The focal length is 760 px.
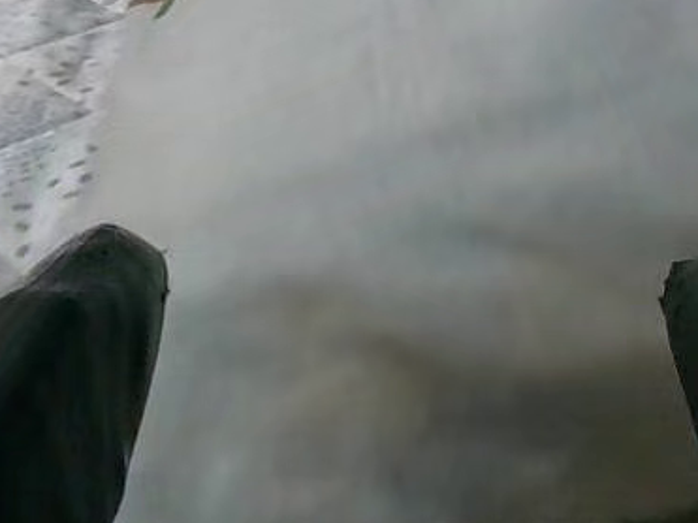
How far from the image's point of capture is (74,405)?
7.4 cm

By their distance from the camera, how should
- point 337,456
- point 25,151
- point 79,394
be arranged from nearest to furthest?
1. point 79,394
2. point 337,456
3. point 25,151

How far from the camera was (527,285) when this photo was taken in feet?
0.489

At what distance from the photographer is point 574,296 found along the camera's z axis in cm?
14.8

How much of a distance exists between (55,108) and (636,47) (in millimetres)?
349

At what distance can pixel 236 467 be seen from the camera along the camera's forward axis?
174mm

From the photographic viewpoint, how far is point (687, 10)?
0.148m

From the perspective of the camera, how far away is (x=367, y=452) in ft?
0.546

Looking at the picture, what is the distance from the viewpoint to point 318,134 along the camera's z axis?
16.3 cm

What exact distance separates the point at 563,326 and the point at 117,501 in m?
0.093

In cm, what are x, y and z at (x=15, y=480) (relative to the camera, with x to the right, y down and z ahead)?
(-2.8, 1.8, 6.4)

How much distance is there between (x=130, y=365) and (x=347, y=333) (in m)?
0.074

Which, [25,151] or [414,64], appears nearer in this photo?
[414,64]

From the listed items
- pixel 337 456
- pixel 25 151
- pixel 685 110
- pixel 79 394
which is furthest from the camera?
pixel 25 151

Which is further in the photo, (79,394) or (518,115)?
(518,115)

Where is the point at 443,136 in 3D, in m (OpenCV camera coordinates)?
(0.019, -0.025, 0.154)

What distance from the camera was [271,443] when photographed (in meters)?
0.171

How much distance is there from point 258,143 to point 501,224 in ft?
0.186

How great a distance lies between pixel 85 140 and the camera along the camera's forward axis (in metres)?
0.392

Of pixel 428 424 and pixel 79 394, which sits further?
pixel 428 424

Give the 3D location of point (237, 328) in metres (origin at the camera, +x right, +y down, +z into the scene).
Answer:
(-0.024, 0.014, 0.167)

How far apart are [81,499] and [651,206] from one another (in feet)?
0.370

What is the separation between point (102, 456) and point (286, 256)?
0.083 meters
